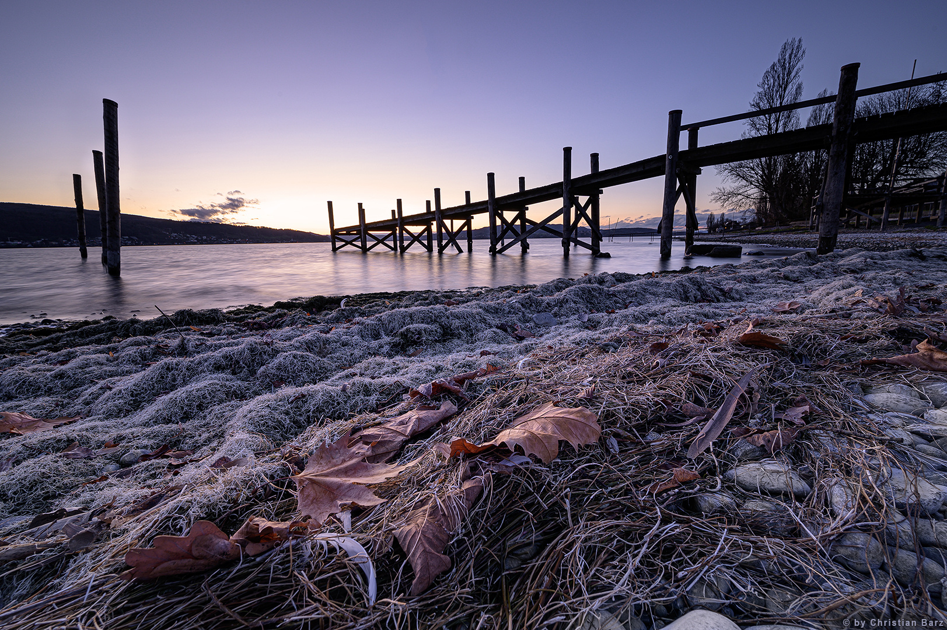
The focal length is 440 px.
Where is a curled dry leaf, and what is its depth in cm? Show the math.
Position in the image: (540, 433)
Endpoints: (451, 450), (597, 422)
Span in pixels = √((597 - 451)² + (450 - 422)²) = 149 px
Real span ≈ 16.1 cm
Depth = focal length · real span / span in pixels = 440 · 16.1 / 149 = 47.5 cm
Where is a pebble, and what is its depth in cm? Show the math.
Position in the image: (768, 478)
Endpoints: (726, 471), (811, 487)
Span in pixels = √((811 - 726)² + (487 - 471)²) = 86 px
Real span ≈ 8.4 cm
Depth = focal length · real span / span in pixels = 440 · 8.4 / 86 = 43.0 cm
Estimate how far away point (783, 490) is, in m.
0.420
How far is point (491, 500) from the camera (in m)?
0.421
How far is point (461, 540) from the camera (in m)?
0.395
